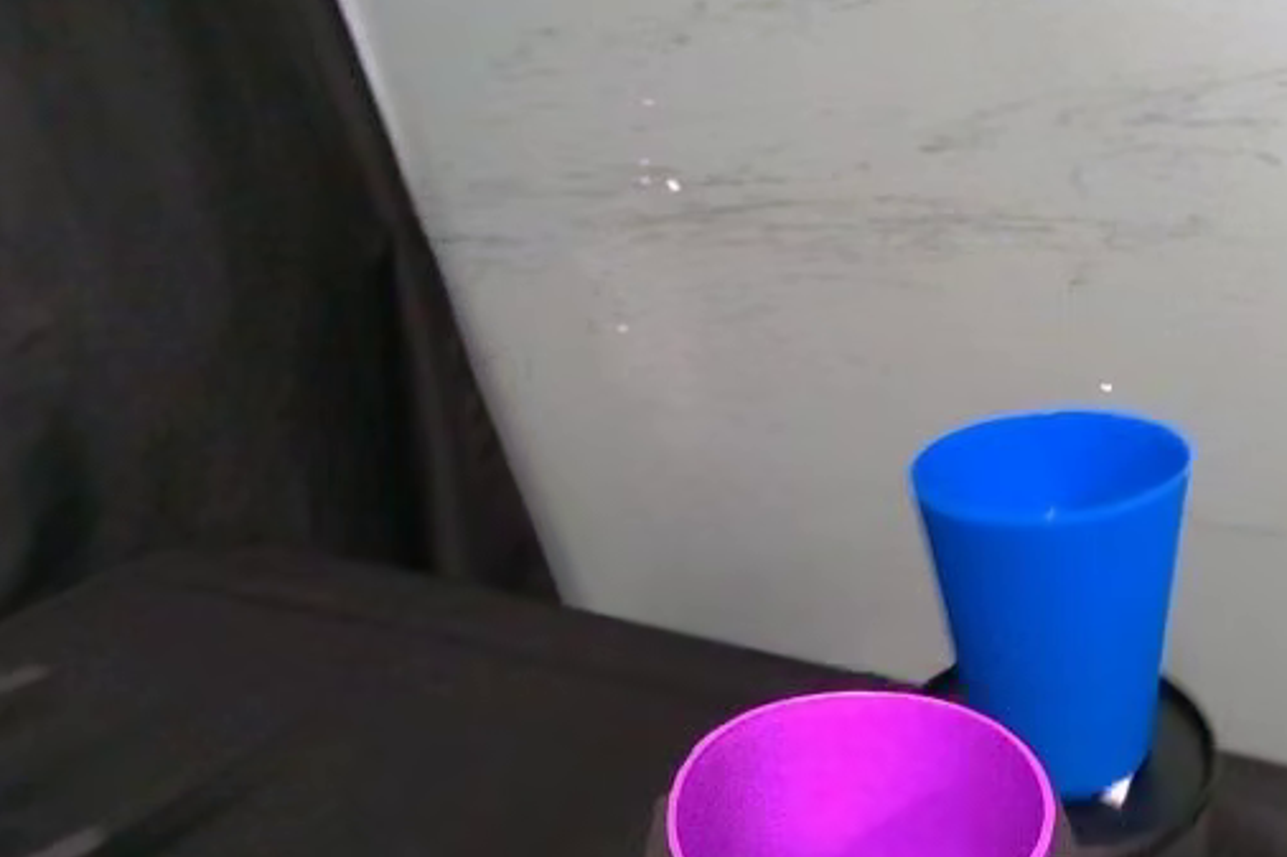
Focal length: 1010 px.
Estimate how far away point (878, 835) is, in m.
0.157
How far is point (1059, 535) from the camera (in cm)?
20.5
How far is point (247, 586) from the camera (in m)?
0.663
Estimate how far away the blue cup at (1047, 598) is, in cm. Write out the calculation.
True size ~ 5.1 cm
Edges: (938, 584), (1165, 615)
Size in pixels = sqrt((1165 - 938)**2 + (615 - 584)**2) = 229 px
Depth = focal length * true size / size in pixels = 1010 * 5.1 / 229 = 22.5 cm
